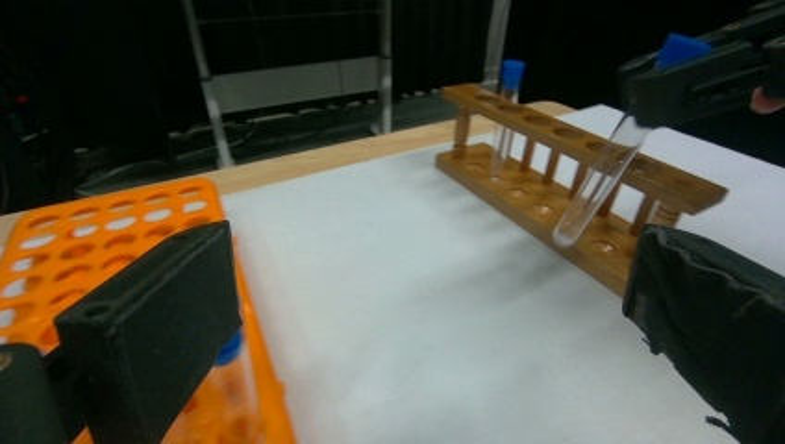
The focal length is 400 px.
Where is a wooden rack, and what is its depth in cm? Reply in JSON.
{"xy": [524, 193], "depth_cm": 36.9}
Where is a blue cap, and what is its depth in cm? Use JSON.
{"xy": [682, 49], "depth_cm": 16.2}
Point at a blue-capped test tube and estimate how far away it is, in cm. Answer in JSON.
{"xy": [513, 67], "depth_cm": 32.6}
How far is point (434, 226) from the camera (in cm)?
34.8
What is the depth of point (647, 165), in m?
0.262
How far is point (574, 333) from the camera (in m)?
0.254
